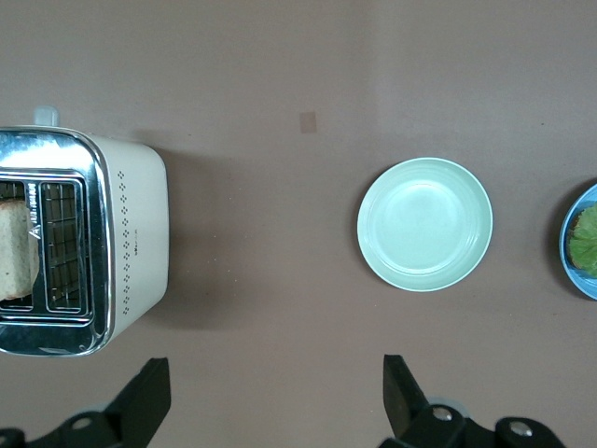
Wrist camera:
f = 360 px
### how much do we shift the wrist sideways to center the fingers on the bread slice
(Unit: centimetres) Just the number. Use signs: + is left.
29

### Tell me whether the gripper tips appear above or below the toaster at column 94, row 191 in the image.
below

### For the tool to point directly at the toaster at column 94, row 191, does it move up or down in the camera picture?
up

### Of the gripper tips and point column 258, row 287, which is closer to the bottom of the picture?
the gripper tips

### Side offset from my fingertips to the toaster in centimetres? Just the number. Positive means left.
20

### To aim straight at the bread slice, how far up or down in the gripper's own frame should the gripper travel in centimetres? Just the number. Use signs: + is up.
1

